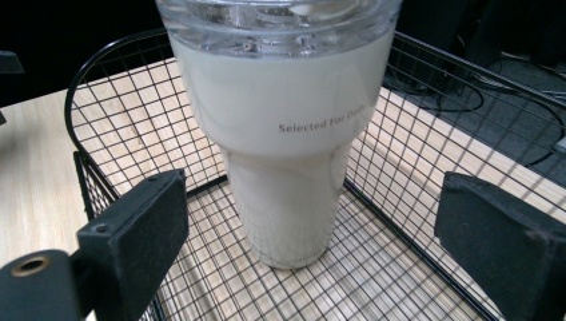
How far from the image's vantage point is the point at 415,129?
364 millimetres

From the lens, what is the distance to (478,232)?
0.076 m

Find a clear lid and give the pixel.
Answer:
[280,23]

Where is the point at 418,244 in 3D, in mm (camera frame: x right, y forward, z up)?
(121, 258, -75)

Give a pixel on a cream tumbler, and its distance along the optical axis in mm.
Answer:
(287, 134), 118 mm

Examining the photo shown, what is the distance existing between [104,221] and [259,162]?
0.262 ft

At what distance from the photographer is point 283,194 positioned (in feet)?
0.521

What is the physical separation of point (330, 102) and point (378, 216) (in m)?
0.196

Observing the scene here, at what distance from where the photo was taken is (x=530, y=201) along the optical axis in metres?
0.281

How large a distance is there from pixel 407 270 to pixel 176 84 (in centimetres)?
40.6

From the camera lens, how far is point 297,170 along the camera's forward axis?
143 mm

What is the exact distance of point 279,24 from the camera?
0.089 m

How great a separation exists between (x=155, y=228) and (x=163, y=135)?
0.326 metres

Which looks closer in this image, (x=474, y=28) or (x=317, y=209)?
(x=317, y=209)

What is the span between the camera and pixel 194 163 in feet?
1.096

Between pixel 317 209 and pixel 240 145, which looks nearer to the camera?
pixel 240 145

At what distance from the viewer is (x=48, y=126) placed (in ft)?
1.282

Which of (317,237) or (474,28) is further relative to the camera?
(474,28)

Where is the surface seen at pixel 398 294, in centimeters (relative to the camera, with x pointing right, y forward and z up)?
(9.1, 22.8, -10.6)
